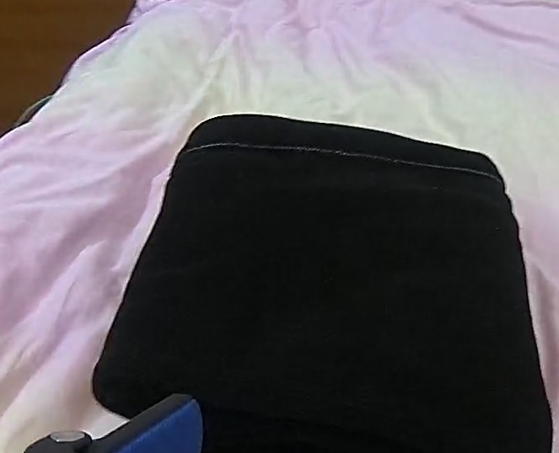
How far apart are the black pants at column 330, row 328 and the wooden nightstand at column 28, row 27 in real space, point to point?
113.0 centimetres
Is it point column 76, row 251 or the wooden nightstand at column 28, row 27 that's farther from the camera?
The wooden nightstand at column 28, row 27
What depth would a depth sensor at the camera report for the black pants at column 330, row 328?
34.6 centimetres
Which is closer to where the photo was taken from, point column 345, row 386 or point column 55, row 343?
Point column 345, row 386
Work out whether point column 255, row 407 or point column 373, row 15 is the more distant one.
Point column 373, row 15
Under 20 centimetres from the camera, point column 223, row 348?
Nope
Guess how far point column 77, row 261 is from the lens.
46.0 centimetres
Roughly how far is point column 373, row 15 from point column 77, row 261 in the actual scene?
51.5 centimetres
